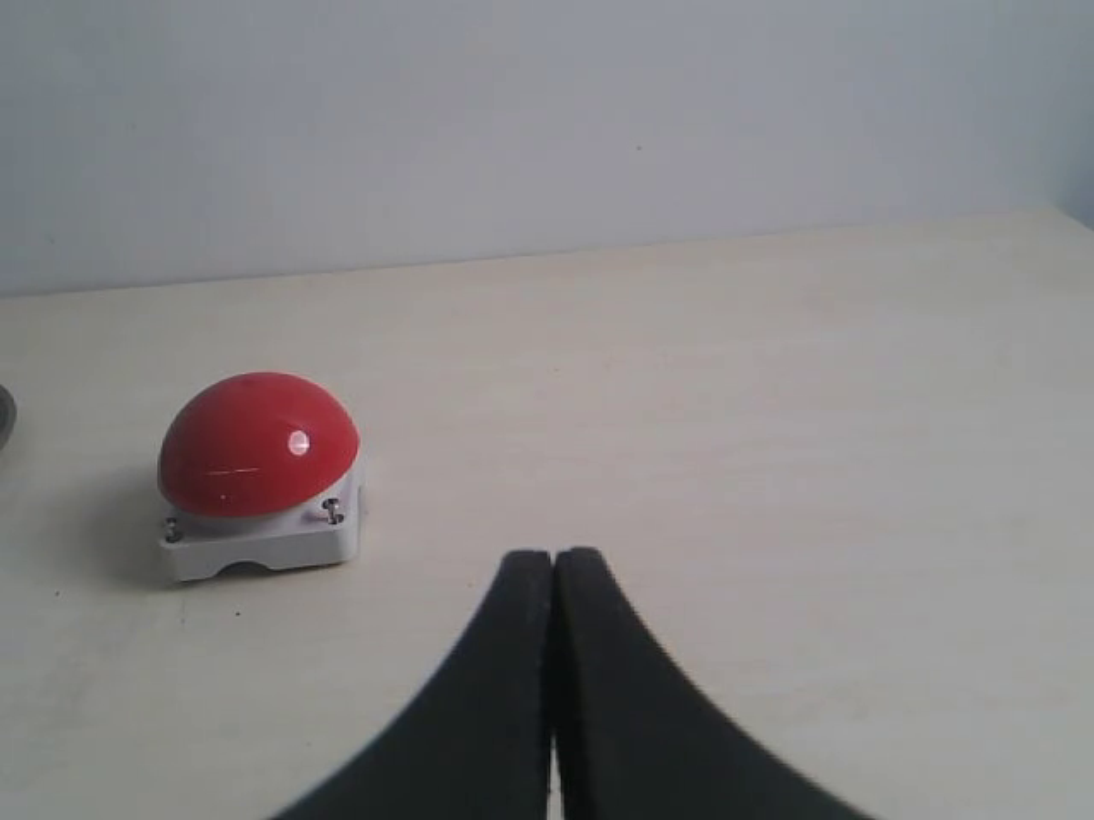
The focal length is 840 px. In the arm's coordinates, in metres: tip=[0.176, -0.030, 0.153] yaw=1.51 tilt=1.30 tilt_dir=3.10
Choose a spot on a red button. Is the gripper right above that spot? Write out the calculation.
Red button: at (260, 446)
Where the gripper would land: below the image
Error right in the image ≈ -0.129 m
Error up in the image ≈ 0.198 m
Image right, in the arm's axes = (cos(yaw), sin(yaw)) = (cos(1.51), sin(1.51)) = (0.061, 0.998)
Image up, in the arm's axes = (-sin(yaw), cos(yaw)) = (-0.998, 0.061)
Move = error right × image right + error up × image up = -0.129 × (0.061, 0.998) + 0.198 × (-0.998, 0.061) = (-0.205, -0.117) m
Target = tip + move = (0.176, -0.030) + (-0.205, -0.117) = (-0.029, -0.147) m
Distance to move = √((-0.205)² + (-0.117)²) = 0.236 m
Lined up (within 0.02 m)? 0.236 ≥ 0.02, so no
